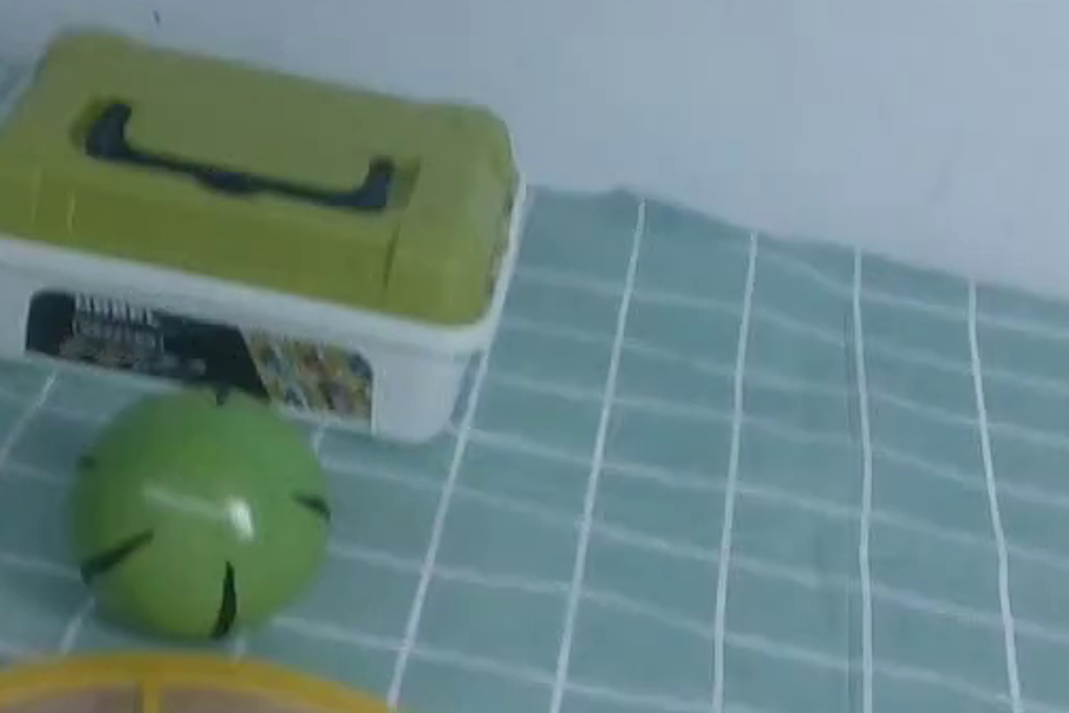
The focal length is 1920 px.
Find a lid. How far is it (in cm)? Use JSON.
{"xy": [183, 162], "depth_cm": 61.8}
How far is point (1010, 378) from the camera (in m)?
0.70
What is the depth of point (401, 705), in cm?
53.2
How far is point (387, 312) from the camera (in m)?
0.58
